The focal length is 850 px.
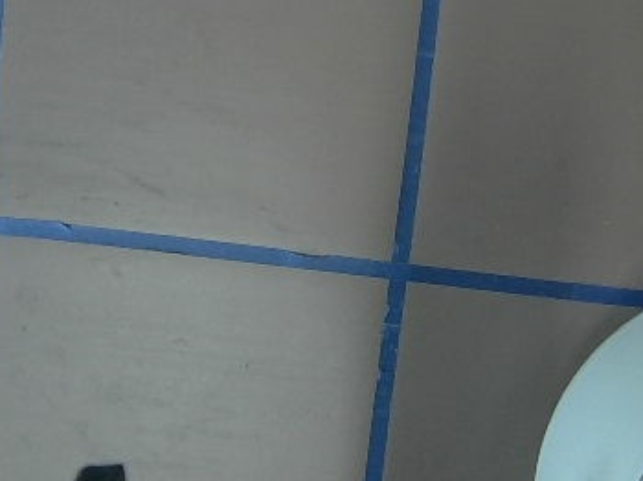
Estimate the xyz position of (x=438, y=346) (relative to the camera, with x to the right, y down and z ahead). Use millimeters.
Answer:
(65, 59, 484)

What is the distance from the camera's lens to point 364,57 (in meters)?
0.46

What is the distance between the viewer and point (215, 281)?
48.3cm

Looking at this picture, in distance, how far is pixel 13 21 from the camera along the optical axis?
0.46 m

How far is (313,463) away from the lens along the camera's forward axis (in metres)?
0.50

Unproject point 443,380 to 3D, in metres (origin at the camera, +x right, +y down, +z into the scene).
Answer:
(0.069, 0.079, 0.487)

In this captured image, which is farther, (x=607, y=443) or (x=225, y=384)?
(x=225, y=384)

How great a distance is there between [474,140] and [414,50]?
2.35 inches

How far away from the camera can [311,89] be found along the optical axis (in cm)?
46.4

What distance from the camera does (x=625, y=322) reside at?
478 millimetres

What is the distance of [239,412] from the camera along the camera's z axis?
1.621ft

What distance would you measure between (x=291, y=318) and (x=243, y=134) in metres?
0.11

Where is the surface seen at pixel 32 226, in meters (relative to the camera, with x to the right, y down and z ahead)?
(-0.164, -0.008, 0.482)

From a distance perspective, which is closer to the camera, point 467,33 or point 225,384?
point 467,33

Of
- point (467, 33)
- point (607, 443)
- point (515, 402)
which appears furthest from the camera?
point (515, 402)

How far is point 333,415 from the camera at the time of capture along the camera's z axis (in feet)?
1.61

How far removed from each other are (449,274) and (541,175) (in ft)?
0.24

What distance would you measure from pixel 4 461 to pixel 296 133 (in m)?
0.26

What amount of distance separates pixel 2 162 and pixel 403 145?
0.23 metres

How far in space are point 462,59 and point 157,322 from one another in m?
0.23

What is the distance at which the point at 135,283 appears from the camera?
485 mm

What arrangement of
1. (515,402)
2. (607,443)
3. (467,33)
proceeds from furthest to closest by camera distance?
(515,402), (467,33), (607,443)
